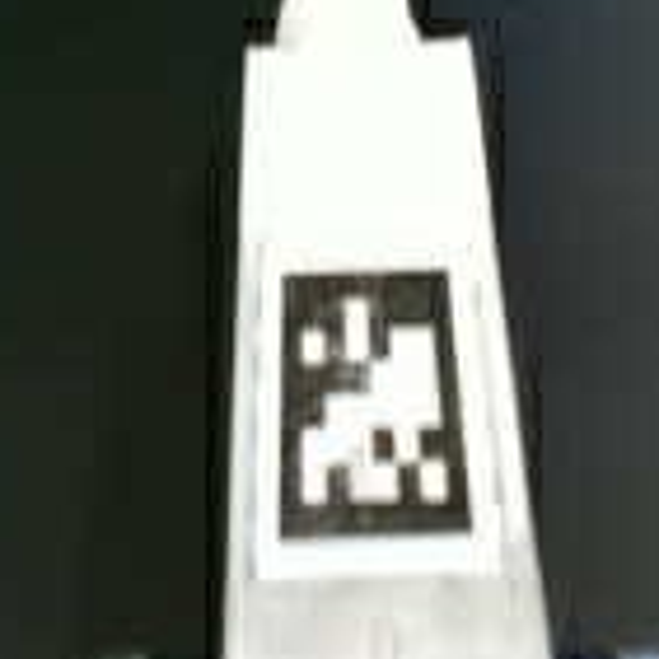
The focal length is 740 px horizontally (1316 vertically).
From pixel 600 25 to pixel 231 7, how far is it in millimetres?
77

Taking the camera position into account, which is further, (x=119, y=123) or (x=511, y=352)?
(x=119, y=123)

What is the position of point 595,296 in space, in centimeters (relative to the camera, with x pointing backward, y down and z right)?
(-12.6, -0.3, 4.5)

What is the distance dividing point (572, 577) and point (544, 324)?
0.087ft

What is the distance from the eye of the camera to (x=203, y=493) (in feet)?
0.36

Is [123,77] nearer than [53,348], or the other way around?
[53,348]

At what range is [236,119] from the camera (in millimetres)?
142

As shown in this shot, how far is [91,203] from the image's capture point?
0.13 metres

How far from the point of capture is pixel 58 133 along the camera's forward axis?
0.14 metres

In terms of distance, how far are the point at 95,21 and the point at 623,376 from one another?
0.11 meters

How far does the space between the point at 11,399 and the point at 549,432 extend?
0.09 m

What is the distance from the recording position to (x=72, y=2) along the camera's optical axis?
0.16 m

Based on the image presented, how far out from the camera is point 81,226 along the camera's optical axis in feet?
0.43

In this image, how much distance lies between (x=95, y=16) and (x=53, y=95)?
0.01m

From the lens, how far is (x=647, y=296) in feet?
0.41

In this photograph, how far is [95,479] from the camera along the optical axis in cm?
11.2

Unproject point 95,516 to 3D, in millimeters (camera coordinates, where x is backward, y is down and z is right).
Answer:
(-110, 16, -35)

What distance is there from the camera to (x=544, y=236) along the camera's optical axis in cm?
13.1

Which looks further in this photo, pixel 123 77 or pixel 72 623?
pixel 123 77

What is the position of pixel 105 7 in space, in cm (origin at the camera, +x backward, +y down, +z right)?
(-15.5, -3.8, -4.7)
